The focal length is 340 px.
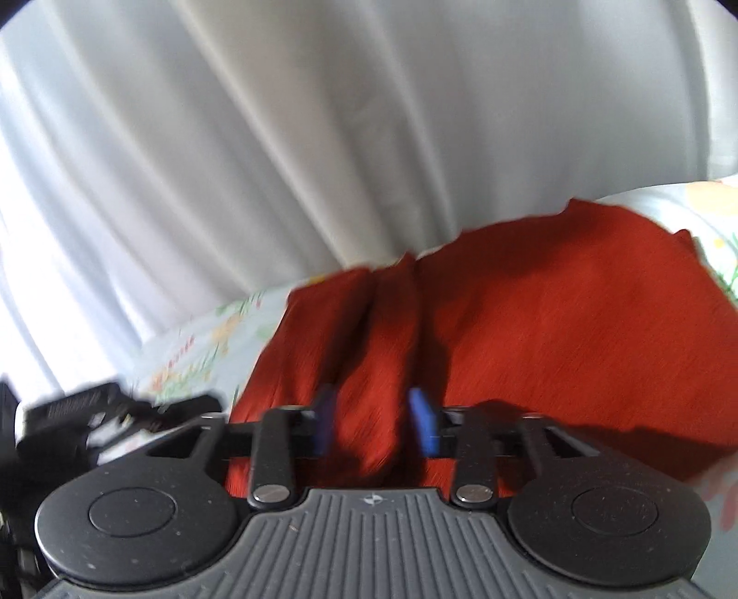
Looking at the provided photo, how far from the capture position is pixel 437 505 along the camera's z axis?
54 millimetres

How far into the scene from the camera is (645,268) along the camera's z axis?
0.558ft

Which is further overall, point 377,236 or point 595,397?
point 377,236

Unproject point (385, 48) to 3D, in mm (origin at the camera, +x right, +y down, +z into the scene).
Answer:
(14, -264, 271)

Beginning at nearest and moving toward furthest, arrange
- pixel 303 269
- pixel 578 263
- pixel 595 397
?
pixel 595 397 < pixel 578 263 < pixel 303 269

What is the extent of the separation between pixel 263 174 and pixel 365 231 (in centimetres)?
14.8

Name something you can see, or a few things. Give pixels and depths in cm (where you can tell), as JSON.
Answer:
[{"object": "curtain", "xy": [322, 138], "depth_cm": 34.1}, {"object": "floral sheet", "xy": [199, 354], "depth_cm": 48.2}, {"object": "red garment", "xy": [553, 331]}]

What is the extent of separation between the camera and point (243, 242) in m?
0.470

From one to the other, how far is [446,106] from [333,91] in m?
0.121

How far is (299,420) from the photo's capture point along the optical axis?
0.093 meters

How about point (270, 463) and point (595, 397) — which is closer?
point (270, 463)

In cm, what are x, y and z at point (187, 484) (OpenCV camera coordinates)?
(-3.6, 3.3, 5.5)

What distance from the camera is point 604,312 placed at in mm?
169

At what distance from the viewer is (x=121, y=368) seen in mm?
708

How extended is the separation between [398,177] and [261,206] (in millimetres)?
183

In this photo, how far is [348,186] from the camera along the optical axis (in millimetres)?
377

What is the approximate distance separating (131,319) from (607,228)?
2.925 feet

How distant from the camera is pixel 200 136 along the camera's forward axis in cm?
36.4
